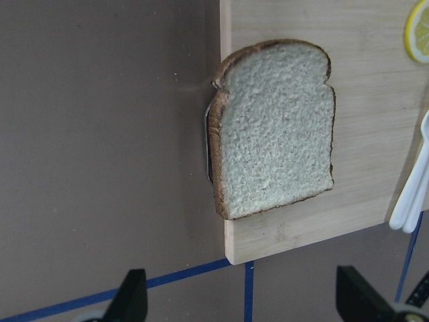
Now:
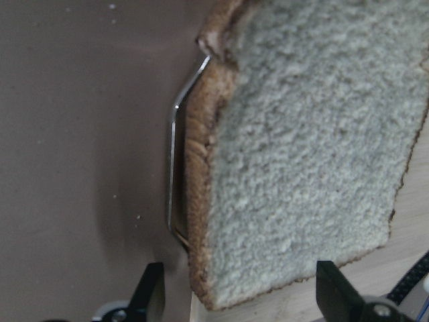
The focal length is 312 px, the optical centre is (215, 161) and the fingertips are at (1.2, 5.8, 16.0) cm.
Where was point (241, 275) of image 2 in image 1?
[242, 200]
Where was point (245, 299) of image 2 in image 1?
[246, 215]
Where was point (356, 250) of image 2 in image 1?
[312, 190]
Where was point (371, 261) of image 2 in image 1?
[336, 204]
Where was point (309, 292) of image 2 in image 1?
[297, 222]
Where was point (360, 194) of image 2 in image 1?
[306, 155]
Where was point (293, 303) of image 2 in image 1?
[288, 229]
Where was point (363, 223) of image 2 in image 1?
[313, 173]
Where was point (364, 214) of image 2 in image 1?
[312, 167]
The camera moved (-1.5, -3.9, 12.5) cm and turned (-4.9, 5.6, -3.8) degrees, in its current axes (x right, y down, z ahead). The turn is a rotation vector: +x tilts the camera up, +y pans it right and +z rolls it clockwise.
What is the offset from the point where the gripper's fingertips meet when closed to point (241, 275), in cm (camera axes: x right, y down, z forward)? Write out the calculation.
Same point in image 1: (242, 200)
Lens distortion: small
Corrected for the turn = (242, 200) rotated by (4.9, -5.6, 3.8) degrees = (210, 174)
Disparity in y = 174 − 275 = -101 px
Pixels from centre = 174 − 161 = 13 px
Depth = (focal length × move down − pixels from centre × move ahead) / disparity = (312 × (-3.9) − 13 × 12.5) / (-101) = (-1216.8 − 162.5) / (-101) = -1379.3 / (-101) = 13.7 cm
Right of the camera = (x − centre x) × depth / focal length = (241 − 215) × 13.7 / 312 = 1.1 cm
Down from the camera = (y − centre y) × depth / focal length = (275 − 161) × 13.7 / 312 = 5.0 cm
Offset = (right, down, depth) − fingertips = (1.1, 5.0, 13.7) − (1.2, 5.8, 16.0) = (-0.1, -0.8, -2.3) cm
Between the fingers? yes
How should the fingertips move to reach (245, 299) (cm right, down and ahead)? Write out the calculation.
Same point in image 1: (246, 215)
Lens distortion: small
Corrected for the turn = (246, 215) rotated by (4.9, -5.6, 3.8) degrees = (213, 189)
Disparity in y = 189 − 299 = -110 px
Pixels from centre = 189 − 161 = 28 px
Depth = (focal length × move down − pixels from centre × move ahead) / disparity = (312 × (-3.9) − 28 × 12.5) / (-110) = (-1216.8 − 350) / (-110) = -1566.8 / (-110) = 14.2 cm
Right of the camera = (x − centre x) × depth / focal length = (245 − 215) × 14.2 / 312 = 1.4 cm
Down from the camera = (y − centre y) × depth / focal length = (299 − 161) × 14.2 / 312 = 6.3 cm
Offset = (right, down, depth) − fingertips = (1.4, 6.3, 14.2) − (1.2, 5.8, 16.0) = (0.2, 0.5, -1.8) cm
Between the fingers? yes
